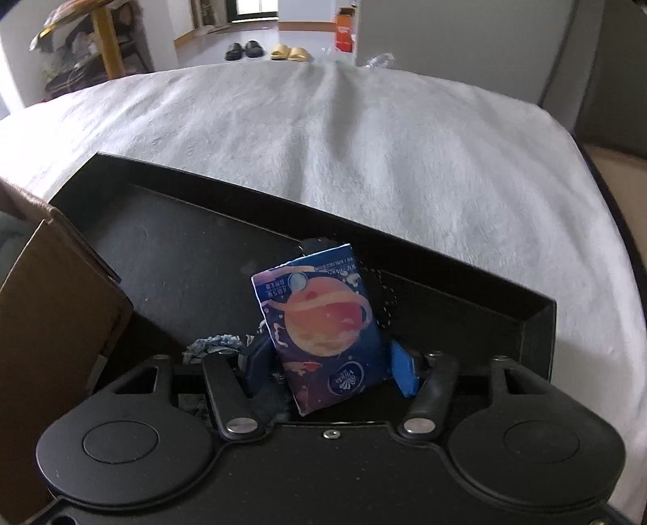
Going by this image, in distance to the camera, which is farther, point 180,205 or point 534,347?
point 180,205

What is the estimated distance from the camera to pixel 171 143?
0.908 feet

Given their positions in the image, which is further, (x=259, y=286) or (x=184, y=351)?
(x=184, y=351)

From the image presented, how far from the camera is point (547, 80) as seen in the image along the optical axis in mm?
907

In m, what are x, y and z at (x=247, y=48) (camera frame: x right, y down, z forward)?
(-0.550, -1.369, 1.481)

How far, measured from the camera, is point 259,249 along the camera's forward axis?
0.616 feet

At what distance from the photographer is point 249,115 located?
0.300m

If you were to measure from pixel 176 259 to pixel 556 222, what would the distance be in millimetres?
308

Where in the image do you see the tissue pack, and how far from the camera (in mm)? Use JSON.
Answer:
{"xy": [324, 335], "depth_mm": 116}

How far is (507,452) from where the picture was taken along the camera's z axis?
0.042 meters

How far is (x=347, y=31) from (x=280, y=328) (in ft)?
6.345

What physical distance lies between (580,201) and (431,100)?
8.33 inches

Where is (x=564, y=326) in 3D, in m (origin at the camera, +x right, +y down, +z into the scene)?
(0.162, 0.044, 0.162)

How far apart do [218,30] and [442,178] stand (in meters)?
3.047

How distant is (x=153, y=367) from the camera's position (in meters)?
0.076

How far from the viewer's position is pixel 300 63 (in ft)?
1.262

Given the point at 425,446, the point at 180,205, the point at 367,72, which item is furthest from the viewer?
the point at 367,72

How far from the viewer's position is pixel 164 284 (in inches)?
6.81

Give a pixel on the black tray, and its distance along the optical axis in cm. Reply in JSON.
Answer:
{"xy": [538, 311], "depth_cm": 14.8}
